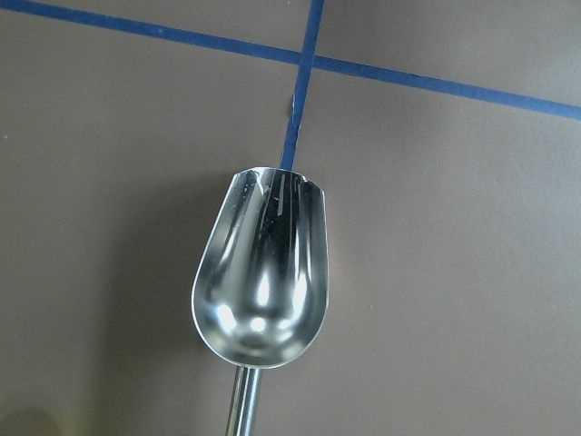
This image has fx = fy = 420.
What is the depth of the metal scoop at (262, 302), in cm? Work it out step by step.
Physical span ≈ 9.8 cm
Opposite edges: (192, 302), (327, 302)
Span in pixels = 327 − 192 = 135 px
Depth = focal length × physical span / span in pixels = 420 × 9.8 / 135 = 30.5 cm
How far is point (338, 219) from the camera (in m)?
0.344
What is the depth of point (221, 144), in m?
0.340
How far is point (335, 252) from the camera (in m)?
0.345
